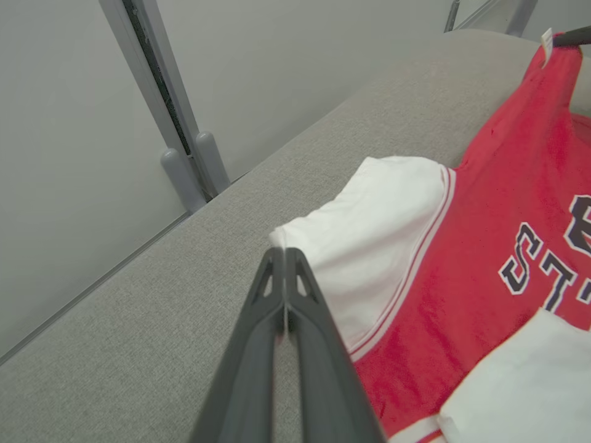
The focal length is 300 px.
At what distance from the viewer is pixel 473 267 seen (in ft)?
0.72

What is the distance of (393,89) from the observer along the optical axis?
44.2 centimetres

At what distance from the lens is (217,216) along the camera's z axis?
11.87 inches

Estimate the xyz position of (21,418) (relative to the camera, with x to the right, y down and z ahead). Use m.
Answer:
(-0.197, 0.141, 0.193)

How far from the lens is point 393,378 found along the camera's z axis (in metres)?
0.18

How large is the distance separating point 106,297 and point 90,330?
0.03 meters

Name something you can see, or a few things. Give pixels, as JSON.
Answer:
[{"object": "grey metal post", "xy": [168, 122]}]

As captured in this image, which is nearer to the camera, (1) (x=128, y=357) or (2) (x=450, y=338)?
(2) (x=450, y=338)

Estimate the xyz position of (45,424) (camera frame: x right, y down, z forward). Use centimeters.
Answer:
(-17.4, 14.1, 18.9)

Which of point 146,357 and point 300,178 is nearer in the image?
point 146,357

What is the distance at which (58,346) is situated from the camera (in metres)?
0.23

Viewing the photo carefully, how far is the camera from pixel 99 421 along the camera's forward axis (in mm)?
188

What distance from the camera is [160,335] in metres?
0.23

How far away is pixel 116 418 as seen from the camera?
18.9cm

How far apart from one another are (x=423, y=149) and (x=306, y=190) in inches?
5.78

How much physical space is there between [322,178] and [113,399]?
0.861ft

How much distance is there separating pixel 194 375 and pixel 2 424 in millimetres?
146

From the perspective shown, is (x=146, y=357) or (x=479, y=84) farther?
(x=479, y=84)
